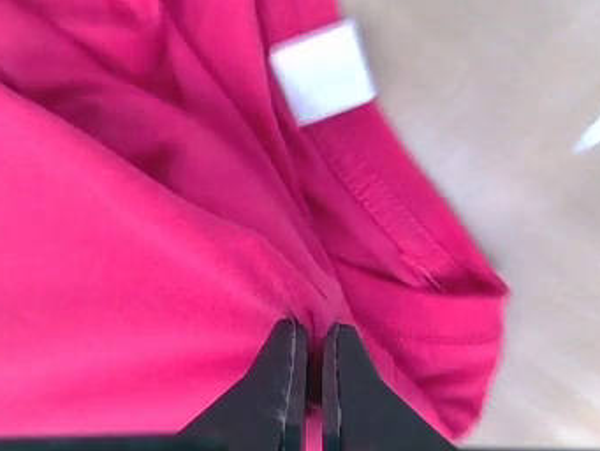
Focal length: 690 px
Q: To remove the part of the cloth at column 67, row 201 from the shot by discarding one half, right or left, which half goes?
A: Left
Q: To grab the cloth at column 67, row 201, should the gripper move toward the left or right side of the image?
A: Left
